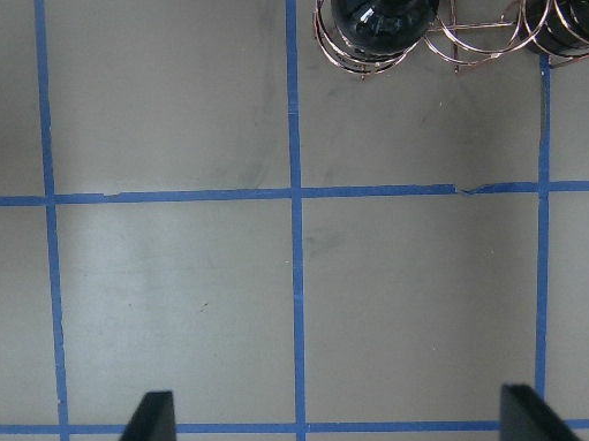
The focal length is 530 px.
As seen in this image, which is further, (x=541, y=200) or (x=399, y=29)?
(x=541, y=200)

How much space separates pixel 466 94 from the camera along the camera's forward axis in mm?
504

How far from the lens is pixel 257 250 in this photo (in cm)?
53.2

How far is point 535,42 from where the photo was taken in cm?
44.3

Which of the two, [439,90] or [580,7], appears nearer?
[580,7]

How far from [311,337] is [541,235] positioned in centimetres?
24.7

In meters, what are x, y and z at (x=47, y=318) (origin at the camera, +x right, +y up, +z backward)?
(-0.252, -0.100, -0.550)

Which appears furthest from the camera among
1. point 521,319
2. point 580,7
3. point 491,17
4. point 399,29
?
point 521,319

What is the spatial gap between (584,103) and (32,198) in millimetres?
547

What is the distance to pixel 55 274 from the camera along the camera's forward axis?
0.544 metres

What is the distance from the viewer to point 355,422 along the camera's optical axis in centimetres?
55.1

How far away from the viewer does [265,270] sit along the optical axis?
0.534 meters

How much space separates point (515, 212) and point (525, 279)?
67 millimetres

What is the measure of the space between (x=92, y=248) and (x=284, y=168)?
20.9 centimetres

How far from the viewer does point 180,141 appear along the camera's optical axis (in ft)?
1.709

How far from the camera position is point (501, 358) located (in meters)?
0.536

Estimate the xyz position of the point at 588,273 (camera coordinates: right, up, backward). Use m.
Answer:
(0.288, -0.052, -0.521)

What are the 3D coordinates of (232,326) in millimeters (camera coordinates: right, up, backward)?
(-63, -107, -543)

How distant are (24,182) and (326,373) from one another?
1.178 ft

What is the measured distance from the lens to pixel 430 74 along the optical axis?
0.503 m

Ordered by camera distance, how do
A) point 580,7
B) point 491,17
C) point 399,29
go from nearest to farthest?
point 399,29
point 580,7
point 491,17

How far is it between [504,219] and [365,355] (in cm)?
19.2

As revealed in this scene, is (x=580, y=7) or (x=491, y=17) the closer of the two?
(x=580, y=7)
